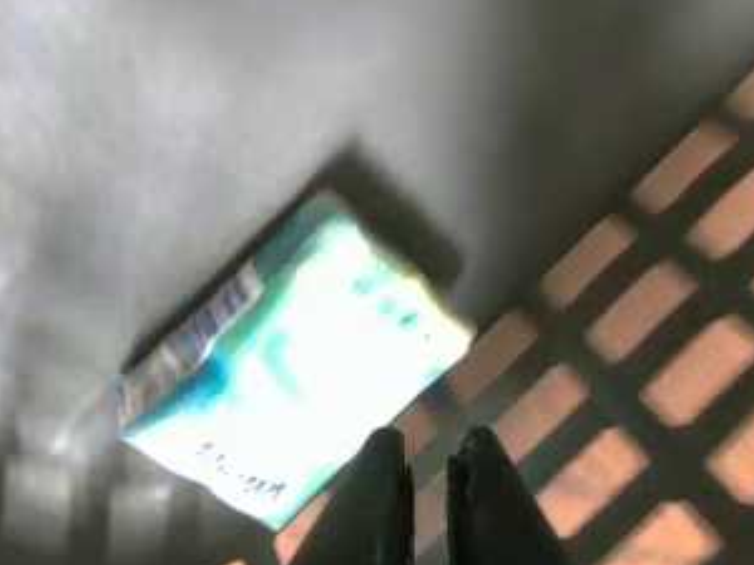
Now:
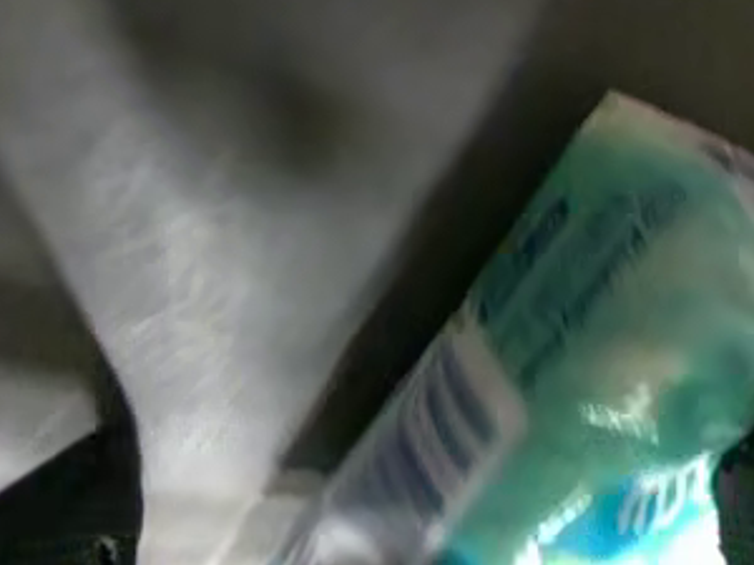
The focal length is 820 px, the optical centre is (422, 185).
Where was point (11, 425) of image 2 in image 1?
[26, 286]
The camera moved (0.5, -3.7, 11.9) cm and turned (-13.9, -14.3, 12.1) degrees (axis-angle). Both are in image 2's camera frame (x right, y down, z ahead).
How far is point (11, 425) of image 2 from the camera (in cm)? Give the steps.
Match in image 1: (26, 286)
Lens distortion: small
Without the rotation = (26, 286) rotated by (13.9, 14.3, -12.1) degrees = (264, 140)
Parallax in y = 140 - 425 = -285 px
Pixels from centre = 140 - 185 = -45 px
Depth = (focal length * move down - pixels from centre * move ahead) / parallax = (820 * (-3.7) - (-45) * 11.9) / (-285) = (-3034 - (-535.5)) / (-285) = -2498.5 / (-285) = 8.8 cm
